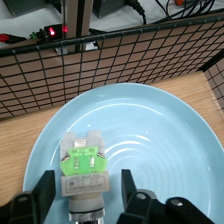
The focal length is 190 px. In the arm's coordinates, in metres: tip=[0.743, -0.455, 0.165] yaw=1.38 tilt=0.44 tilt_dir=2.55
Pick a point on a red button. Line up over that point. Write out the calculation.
Red button: at (84, 168)
Spot straight below the gripper: (88, 179)
Error right in the image ~ -0.004 m
Error up in the image ~ 0.009 m
Image right, in the arm's axes = (cos(yaw), sin(yaw)) = (cos(1.38), sin(1.38)) = (0.190, 0.982)
Image up, in the arm's axes = (-sin(yaw), cos(yaw)) = (-0.982, 0.190)
Move = error right * image right + error up * image up = -0.004 * (0.190, 0.982) + 0.009 * (-0.982, 0.190) = (-0.010, -0.002) m
Goal = tip + move = (0.743, -0.455) + (-0.010, -0.002) = (0.733, -0.457) m
Length of the move = sqrt((-0.010)**2 + (-0.002)**2) = 0.010 m
Lined up already (within 0.02 m)? 0.010 < 0.02, so yes
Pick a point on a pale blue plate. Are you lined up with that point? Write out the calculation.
Pale blue plate: at (163, 149)
Spot straight below the gripper: (88, 179)
Error right in the image ~ 0.079 m
Error up in the image ~ 0.027 m
Image right, in the arm's axes = (cos(yaw), sin(yaw)) = (cos(1.38), sin(1.38)) = (0.190, 0.982)
Image up, in the arm's axes = (-sin(yaw), cos(yaw)) = (-0.982, 0.190)
Move = error right * image right + error up * image up = 0.079 * (0.190, 0.982) + 0.027 * (-0.982, 0.190) = (-0.012, 0.083) m
Goal = tip + move = (0.743, -0.455) + (-0.012, 0.083) = (0.731, -0.372) m
Length of the move = sqrt((-0.012)**2 + 0.083**2) = 0.084 m
Lined up (within 0.02 m)? 0.084 >= 0.02, so no
